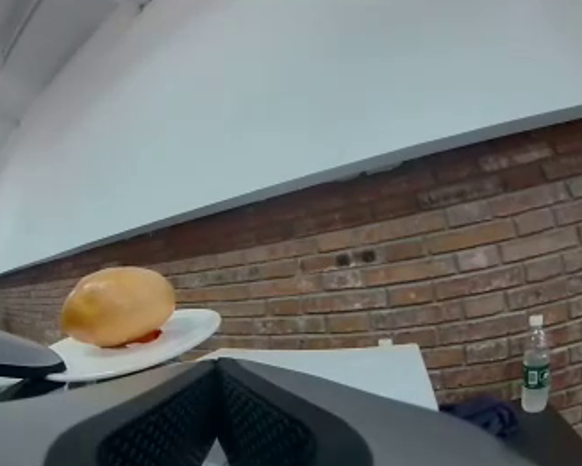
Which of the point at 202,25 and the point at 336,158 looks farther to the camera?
the point at 202,25

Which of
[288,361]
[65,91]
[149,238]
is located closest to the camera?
[288,361]

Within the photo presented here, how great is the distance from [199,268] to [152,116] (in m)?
0.658

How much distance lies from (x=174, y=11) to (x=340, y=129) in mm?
1090

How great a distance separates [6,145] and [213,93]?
330.0cm

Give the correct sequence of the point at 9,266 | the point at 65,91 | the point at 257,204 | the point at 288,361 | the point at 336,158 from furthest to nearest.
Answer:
the point at 9,266
the point at 65,91
the point at 257,204
the point at 336,158
the point at 288,361

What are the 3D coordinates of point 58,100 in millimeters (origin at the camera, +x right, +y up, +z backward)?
(-1709, 1034, -1407)

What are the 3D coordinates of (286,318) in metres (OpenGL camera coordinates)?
(-0.008, -0.265, -0.823)

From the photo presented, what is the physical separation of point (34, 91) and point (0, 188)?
4.053 feet

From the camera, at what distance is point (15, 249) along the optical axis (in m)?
1.468

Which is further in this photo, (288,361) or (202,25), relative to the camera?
(202,25)

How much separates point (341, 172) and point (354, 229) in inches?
6.65

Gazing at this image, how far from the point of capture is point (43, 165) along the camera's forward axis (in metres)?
1.358

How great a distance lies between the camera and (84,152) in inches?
44.65

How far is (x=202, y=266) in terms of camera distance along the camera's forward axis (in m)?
0.950

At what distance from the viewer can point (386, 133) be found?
2.118ft

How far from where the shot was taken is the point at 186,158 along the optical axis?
0.858 meters

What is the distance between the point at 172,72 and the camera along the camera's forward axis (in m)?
0.938

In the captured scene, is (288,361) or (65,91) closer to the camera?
(288,361)

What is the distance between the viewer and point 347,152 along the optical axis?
676mm

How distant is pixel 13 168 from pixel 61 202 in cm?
152.9

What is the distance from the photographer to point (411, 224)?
0.735 metres

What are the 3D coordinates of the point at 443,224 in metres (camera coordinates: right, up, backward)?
(0.409, 0.022, -0.706)
